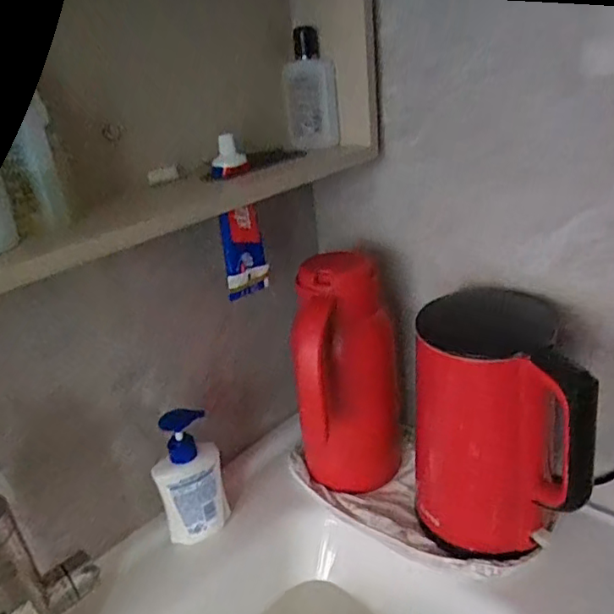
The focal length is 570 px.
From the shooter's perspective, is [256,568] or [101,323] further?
[256,568]

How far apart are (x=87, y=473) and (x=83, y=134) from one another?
37.7cm

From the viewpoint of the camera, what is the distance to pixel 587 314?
56.3 cm

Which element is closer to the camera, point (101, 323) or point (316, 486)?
point (101, 323)

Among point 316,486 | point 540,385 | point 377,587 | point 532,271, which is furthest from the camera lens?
point 316,486

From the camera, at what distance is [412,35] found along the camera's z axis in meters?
0.598

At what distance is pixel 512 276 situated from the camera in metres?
0.598

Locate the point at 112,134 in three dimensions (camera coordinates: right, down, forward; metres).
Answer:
(-0.187, -0.167, 0.545)

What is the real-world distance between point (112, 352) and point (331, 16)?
0.496 metres

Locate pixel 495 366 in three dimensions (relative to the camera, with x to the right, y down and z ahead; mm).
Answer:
(169, 54, 508)

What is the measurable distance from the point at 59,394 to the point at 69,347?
2.15 inches

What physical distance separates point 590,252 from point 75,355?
1.799ft

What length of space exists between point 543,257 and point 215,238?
0.352 m

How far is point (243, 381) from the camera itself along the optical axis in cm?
77.0

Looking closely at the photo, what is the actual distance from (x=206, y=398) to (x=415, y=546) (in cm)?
31.1

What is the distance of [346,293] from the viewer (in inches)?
23.97

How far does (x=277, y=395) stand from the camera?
80.0cm

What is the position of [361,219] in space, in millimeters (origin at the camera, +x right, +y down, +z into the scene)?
(66, -106, 686)

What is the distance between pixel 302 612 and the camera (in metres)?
0.677

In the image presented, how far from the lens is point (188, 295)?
2.224 ft

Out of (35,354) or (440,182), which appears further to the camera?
(440,182)

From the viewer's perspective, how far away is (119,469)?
677mm

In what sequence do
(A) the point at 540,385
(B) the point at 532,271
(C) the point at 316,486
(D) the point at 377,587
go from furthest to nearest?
(C) the point at 316,486, (D) the point at 377,587, (B) the point at 532,271, (A) the point at 540,385
